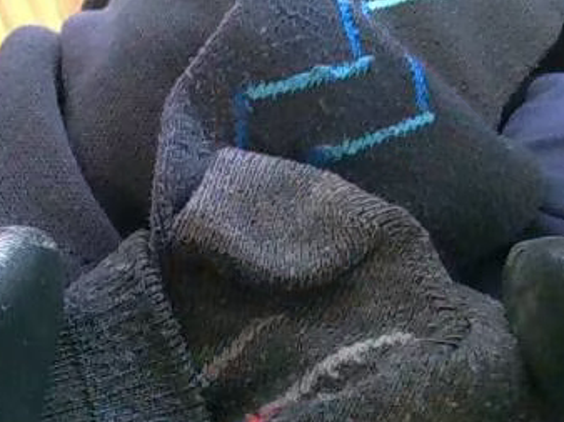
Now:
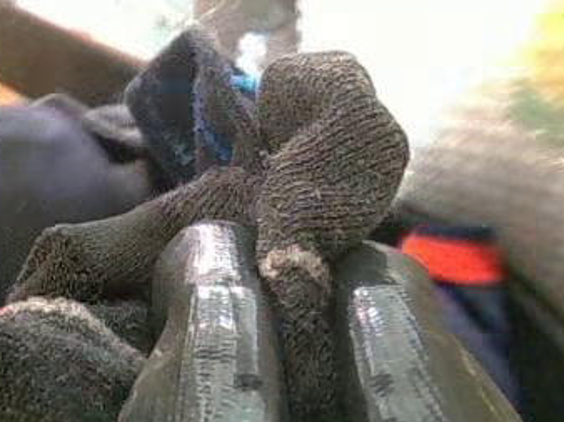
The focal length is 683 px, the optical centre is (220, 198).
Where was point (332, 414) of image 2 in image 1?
on the gripper
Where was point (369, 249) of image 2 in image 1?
on the gripper
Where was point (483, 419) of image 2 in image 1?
on the gripper
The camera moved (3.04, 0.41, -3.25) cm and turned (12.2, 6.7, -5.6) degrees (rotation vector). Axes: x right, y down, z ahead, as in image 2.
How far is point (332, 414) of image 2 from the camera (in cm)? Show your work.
In image 1: it moves with the camera, so can't triangulate
Depth by eye ≈ 7.0 cm
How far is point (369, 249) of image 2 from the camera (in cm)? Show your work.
In image 1: it moves with the camera, so can't triangulate
Depth by eye ≈ 8.8 cm
